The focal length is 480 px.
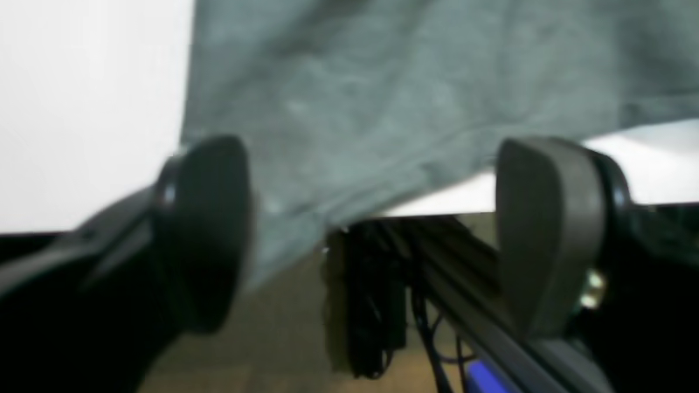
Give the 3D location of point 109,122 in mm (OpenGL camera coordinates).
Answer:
(-65, 20, -134)

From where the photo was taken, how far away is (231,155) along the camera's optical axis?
0.309 feet

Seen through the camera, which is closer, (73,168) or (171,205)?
(171,205)

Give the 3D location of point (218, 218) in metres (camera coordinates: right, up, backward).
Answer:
(-0.024, -0.004, -0.089)

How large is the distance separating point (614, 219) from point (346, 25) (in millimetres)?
100

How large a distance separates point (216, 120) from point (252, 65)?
1.9 centimetres

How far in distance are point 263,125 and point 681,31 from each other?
0.15 m

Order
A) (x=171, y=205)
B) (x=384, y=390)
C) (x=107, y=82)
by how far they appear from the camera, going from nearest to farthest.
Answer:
(x=171, y=205) < (x=107, y=82) < (x=384, y=390)

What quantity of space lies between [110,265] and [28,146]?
0.08 meters

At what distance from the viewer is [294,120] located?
0.480 ft

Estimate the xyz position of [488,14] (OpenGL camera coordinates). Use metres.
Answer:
(0.046, 0.060, -0.155)

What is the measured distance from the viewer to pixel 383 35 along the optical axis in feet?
0.48

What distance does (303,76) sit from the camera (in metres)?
0.14

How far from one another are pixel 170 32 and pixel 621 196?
11.8 centimetres

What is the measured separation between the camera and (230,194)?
9.4cm

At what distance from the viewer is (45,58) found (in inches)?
5.05

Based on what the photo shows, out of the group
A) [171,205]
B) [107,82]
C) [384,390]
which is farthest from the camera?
[384,390]

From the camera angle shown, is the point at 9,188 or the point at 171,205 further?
the point at 9,188

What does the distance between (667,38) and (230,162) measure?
0.525 feet

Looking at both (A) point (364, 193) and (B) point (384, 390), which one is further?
(B) point (384, 390)

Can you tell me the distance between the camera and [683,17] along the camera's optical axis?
16.0 centimetres

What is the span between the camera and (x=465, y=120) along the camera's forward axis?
0.16m

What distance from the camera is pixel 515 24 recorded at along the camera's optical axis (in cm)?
15.7
